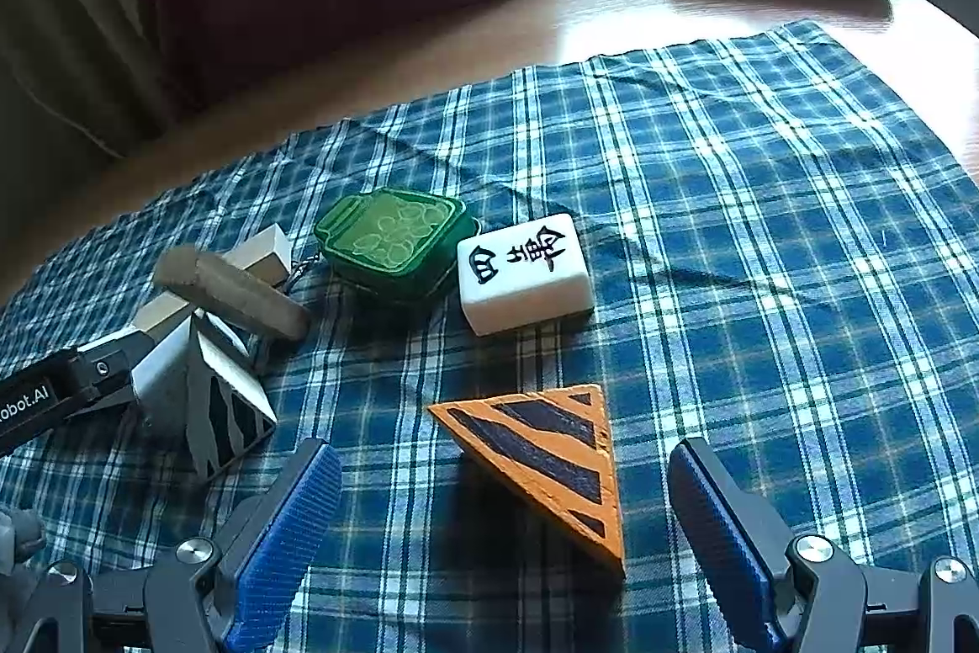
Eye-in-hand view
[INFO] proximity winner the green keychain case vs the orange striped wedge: orange striped wedge
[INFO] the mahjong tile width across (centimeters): 3.9
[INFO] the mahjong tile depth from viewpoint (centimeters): 15.4
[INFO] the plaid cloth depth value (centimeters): 15.1
